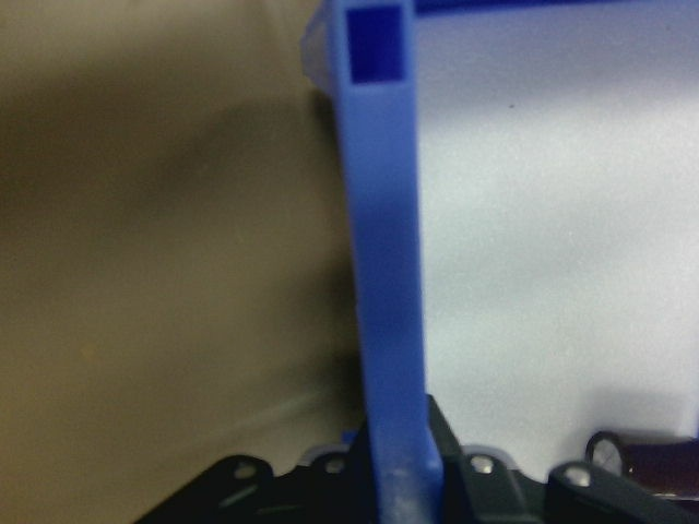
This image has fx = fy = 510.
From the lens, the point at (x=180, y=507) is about 0.10 m away.
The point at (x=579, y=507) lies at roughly 0.10 m from the camera.
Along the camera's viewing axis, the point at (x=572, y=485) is 0.10 m out.
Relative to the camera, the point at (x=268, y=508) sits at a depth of 0.10 m.
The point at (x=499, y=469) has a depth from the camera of 0.11 m.
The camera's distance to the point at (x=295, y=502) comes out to 0.10 m.
